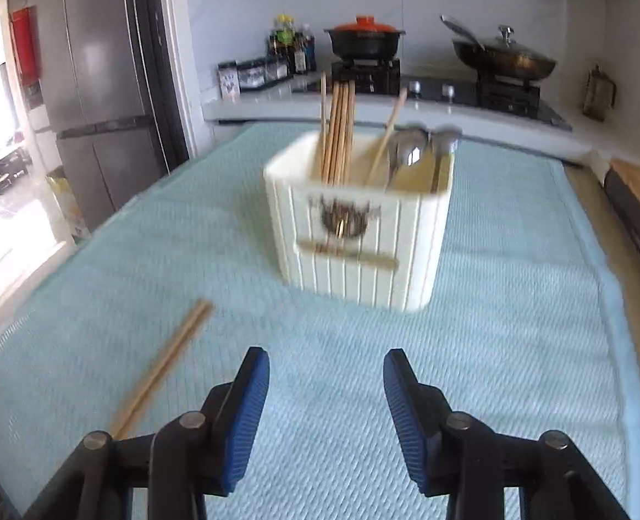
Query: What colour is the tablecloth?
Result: Light blue
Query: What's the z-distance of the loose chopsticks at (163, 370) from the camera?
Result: Close to 27.5 centimetres.
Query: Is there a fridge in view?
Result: Yes, at the left
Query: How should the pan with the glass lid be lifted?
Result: By its long handle, lid kept level
